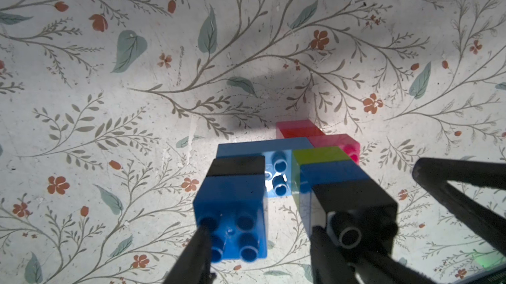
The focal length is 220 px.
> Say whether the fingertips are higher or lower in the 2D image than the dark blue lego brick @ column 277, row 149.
lower
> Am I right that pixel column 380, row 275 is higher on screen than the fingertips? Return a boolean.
false
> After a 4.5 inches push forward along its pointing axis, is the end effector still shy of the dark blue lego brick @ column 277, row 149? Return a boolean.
false
